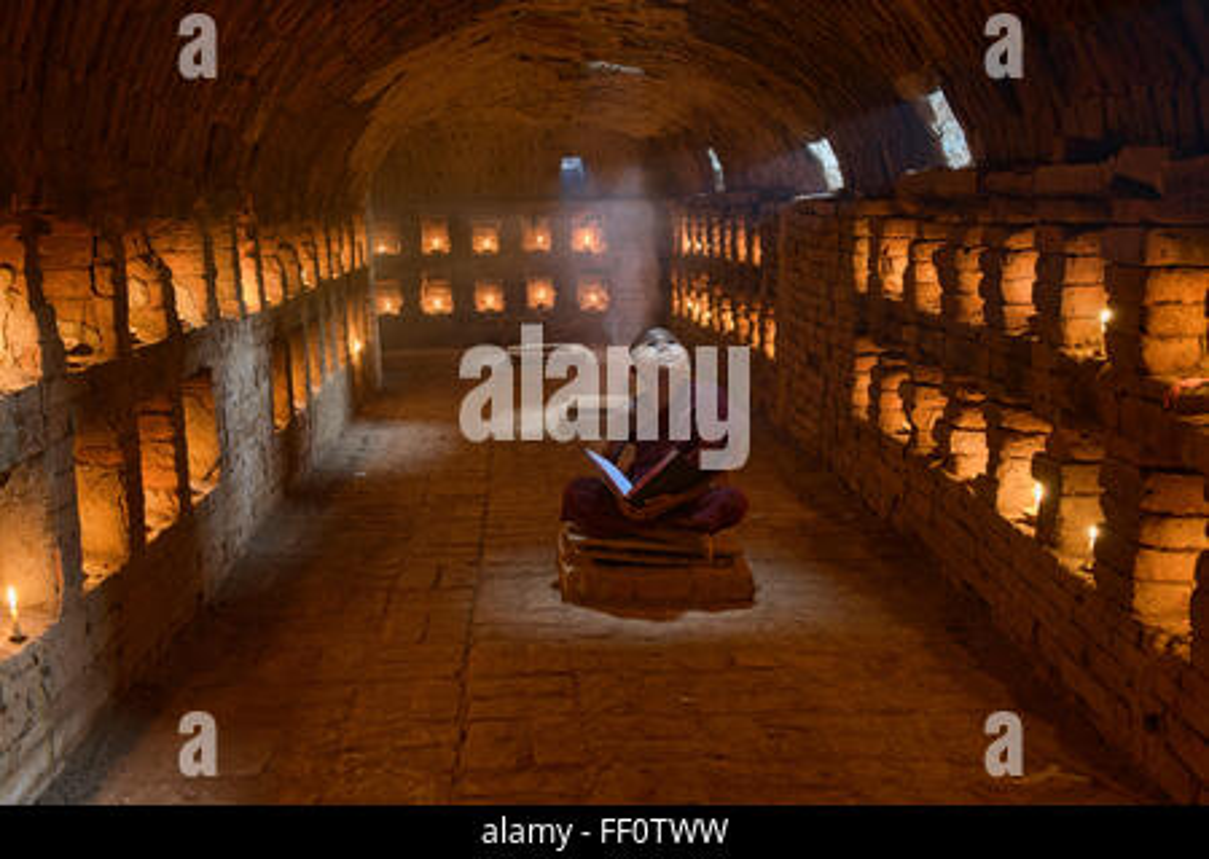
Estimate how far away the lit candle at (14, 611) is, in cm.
524.6
